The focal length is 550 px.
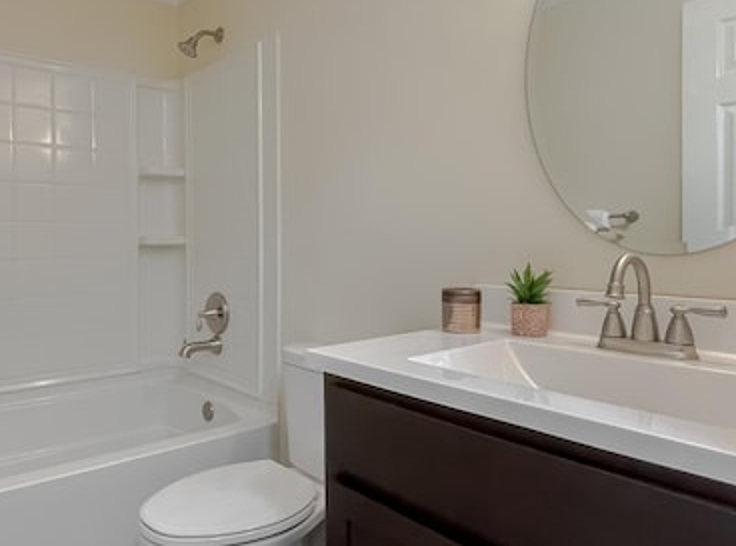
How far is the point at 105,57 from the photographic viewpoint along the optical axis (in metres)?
2.37

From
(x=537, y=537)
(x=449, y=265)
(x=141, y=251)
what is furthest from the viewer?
(x=141, y=251)

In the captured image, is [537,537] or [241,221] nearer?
[537,537]

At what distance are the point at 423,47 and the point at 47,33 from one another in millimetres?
1699

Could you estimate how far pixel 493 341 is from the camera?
4.06ft

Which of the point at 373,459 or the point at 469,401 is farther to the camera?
the point at 373,459

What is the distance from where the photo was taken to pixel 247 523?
1.30 m

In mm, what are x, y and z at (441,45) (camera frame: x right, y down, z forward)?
(185, -629, 1565)

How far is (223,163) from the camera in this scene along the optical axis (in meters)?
2.32

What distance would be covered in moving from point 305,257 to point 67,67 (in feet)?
4.60

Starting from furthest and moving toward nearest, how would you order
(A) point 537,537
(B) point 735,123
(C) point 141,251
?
(C) point 141,251
(B) point 735,123
(A) point 537,537

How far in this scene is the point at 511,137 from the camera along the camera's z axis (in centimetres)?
144

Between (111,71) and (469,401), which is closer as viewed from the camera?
(469,401)

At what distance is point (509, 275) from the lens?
1439mm

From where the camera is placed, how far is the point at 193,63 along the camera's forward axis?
255 cm

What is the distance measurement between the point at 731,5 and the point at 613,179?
0.35m

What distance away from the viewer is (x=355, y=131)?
179 cm

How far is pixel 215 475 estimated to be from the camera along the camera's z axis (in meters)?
1.55

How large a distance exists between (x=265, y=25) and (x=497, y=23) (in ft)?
3.37

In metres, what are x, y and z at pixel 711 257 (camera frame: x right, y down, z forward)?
(0.62, -0.03, 1.18)

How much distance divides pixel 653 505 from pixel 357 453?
46cm

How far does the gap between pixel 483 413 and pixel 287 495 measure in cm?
86

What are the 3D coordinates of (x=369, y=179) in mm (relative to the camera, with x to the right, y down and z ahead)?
(-11, -298, 1758)
